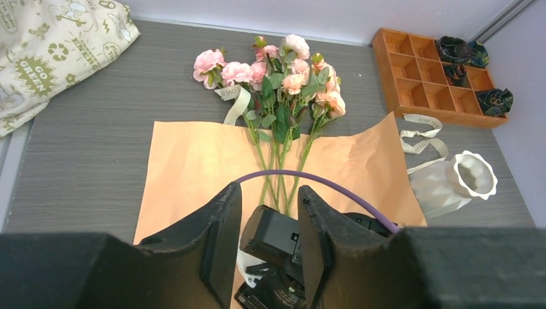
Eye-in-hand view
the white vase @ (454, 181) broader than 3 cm Yes
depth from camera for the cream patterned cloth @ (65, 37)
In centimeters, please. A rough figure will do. 49
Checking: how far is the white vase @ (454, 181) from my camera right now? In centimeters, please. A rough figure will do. 38
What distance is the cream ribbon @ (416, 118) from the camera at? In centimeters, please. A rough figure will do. 71
